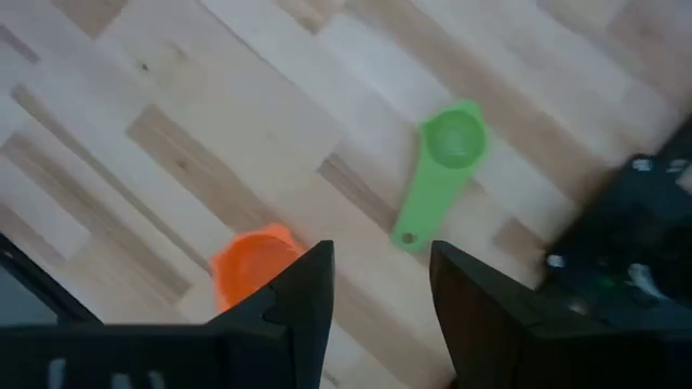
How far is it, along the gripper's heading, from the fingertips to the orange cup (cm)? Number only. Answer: 17.4
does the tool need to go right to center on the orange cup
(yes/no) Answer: No.
